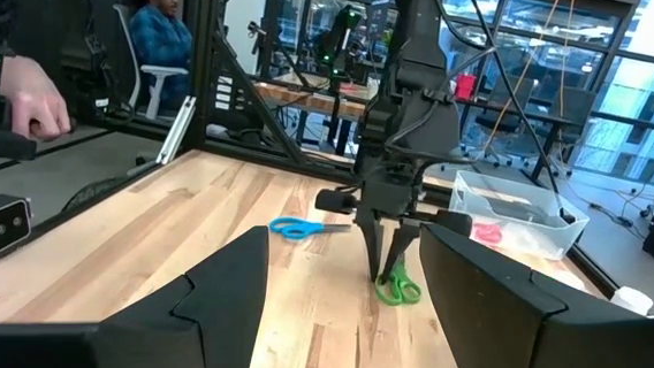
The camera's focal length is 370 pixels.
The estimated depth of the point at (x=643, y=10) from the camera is 360.6cm.
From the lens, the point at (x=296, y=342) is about 34.9cm away.
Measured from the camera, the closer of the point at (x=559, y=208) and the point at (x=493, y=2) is the point at (x=559, y=208).
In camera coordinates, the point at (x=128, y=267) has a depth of 39.2cm.
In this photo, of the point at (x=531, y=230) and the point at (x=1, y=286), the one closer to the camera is the point at (x=1, y=286).
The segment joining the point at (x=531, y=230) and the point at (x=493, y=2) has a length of 382.9cm.
